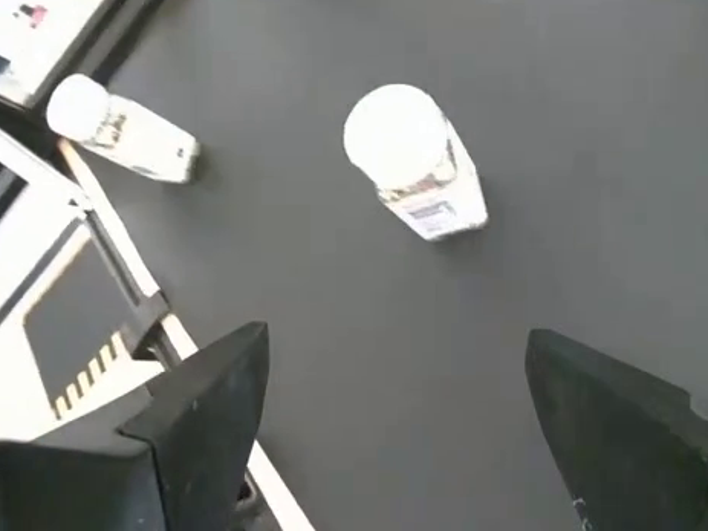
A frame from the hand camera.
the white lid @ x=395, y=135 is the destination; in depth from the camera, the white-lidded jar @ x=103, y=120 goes closer
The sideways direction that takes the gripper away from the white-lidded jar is right.
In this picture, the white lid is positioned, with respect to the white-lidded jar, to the right.
